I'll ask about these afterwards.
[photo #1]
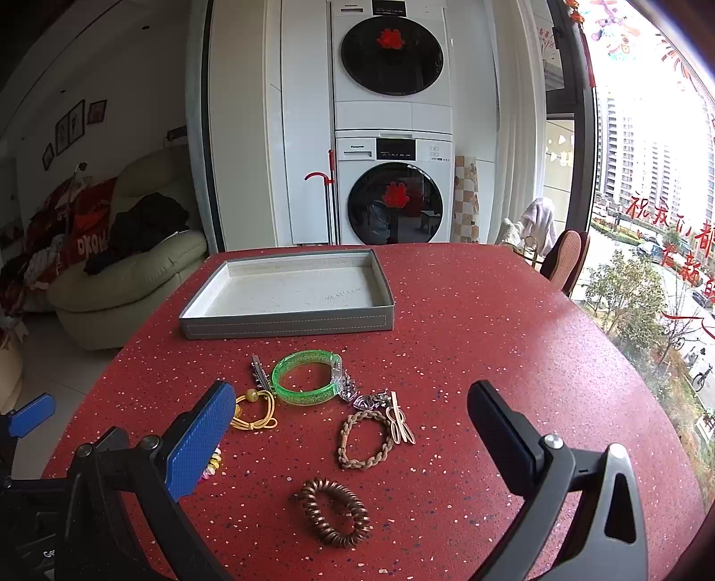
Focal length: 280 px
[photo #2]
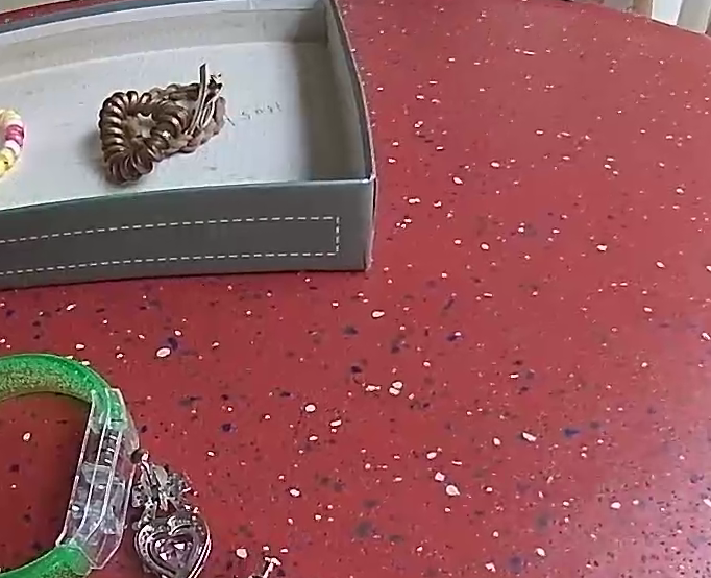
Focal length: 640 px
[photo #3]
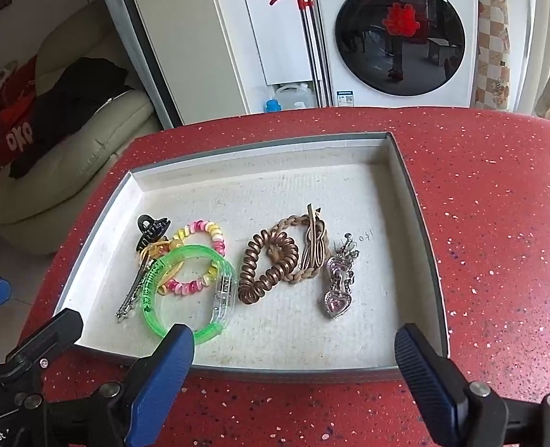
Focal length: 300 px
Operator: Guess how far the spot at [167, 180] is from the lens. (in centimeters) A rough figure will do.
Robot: Somewhere near 32 cm.
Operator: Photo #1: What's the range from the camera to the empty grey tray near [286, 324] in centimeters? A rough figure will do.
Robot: Maybe 33 cm.
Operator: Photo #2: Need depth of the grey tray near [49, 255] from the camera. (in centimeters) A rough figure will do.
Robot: I'd estimate 19 cm.
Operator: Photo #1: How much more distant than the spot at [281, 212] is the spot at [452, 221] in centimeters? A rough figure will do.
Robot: Roughly 19 cm.
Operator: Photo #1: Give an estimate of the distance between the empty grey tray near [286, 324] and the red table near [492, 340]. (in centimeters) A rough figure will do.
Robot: Around 26 cm.
